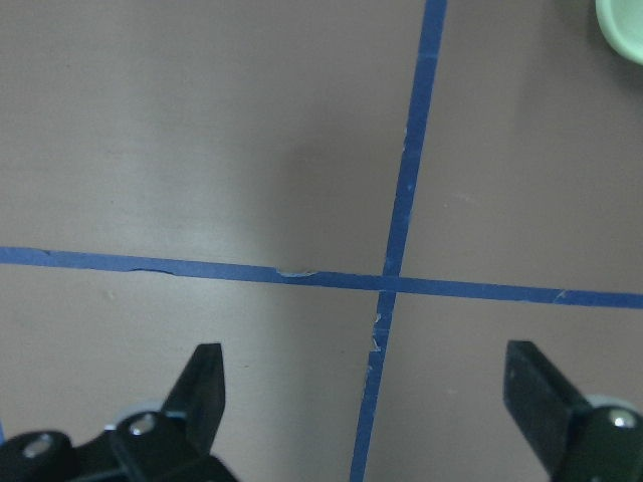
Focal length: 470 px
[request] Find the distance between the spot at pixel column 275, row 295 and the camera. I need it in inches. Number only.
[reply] 10.5
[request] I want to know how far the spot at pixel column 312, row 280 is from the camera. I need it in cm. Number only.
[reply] 26.4
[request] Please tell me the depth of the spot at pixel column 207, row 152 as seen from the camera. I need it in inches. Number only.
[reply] 9.3
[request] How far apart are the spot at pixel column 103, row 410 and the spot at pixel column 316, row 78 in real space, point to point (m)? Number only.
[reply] 0.241
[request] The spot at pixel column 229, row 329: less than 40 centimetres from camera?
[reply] Yep.
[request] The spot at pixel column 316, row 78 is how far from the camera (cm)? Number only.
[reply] 22.3
